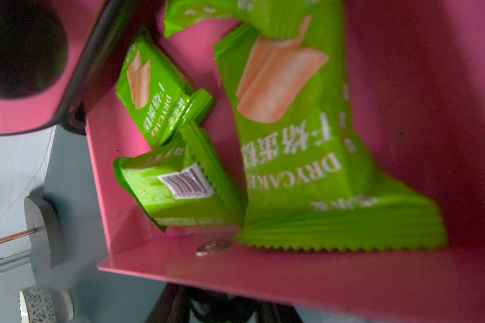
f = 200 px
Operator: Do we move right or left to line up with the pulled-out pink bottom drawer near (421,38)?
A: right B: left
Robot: A
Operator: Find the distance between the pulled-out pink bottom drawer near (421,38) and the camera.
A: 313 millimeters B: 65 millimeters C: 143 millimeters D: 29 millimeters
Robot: B
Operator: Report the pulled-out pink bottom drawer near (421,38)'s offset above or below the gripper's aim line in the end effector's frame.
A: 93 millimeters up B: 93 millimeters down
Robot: A
